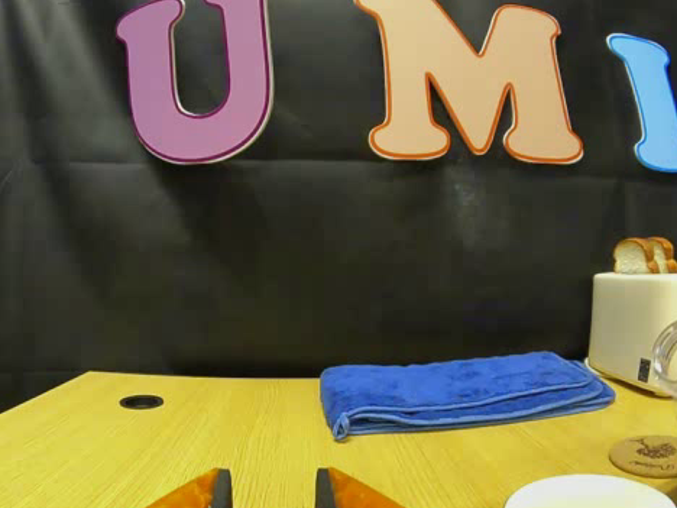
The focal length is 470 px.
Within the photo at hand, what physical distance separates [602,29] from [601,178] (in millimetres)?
333

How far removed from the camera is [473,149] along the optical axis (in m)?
0.637

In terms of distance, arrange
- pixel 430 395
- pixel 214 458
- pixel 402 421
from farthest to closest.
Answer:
pixel 430 395 → pixel 402 421 → pixel 214 458

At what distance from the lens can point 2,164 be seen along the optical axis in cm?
54.6

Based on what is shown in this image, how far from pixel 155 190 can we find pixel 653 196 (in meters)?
0.803

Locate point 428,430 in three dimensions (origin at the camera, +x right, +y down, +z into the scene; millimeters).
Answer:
(98, 202, 437)

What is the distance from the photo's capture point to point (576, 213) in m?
0.649

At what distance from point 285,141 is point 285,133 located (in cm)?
1.2

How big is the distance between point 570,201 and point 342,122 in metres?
0.371

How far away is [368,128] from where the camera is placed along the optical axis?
632 millimetres

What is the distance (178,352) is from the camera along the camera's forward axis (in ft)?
2.071

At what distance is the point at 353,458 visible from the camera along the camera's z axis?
0.372m

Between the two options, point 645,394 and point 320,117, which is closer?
point 645,394

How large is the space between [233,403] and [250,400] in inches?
0.95

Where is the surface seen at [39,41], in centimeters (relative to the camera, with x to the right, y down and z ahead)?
(-47.3, -41.1, 57.0)

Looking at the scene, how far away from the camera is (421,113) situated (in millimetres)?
627

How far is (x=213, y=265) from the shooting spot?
0.630 m

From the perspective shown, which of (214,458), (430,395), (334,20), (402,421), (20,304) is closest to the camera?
(214,458)

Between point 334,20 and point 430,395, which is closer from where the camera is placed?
point 430,395

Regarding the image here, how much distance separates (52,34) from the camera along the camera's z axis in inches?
22.86

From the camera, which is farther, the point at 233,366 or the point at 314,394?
the point at 233,366

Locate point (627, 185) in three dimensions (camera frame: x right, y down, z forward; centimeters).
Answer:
(48.0, -13.0, 65.2)

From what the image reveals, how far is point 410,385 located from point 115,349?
43.2 centimetres
